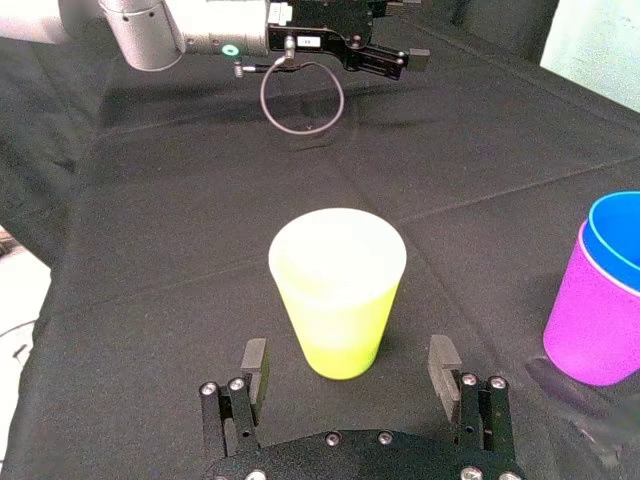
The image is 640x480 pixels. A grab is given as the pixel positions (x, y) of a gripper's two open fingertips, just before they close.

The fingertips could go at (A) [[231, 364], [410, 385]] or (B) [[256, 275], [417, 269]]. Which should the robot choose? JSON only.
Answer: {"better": "B", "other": "slips"}

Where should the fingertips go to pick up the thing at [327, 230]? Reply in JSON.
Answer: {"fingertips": [[254, 293], [421, 288]]}

